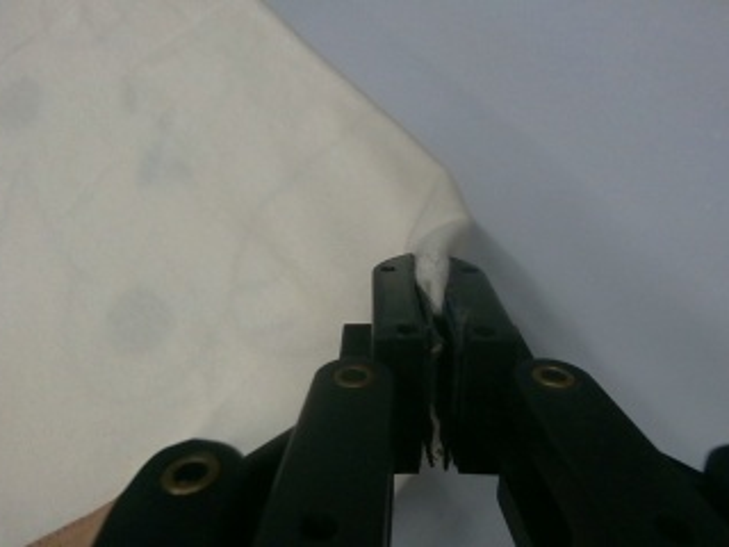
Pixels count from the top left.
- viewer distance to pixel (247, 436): 121 mm
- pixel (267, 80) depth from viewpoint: 196 mm
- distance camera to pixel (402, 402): 78 mm
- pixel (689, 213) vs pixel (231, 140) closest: pixel (689, 213)
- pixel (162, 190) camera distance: 178 mm
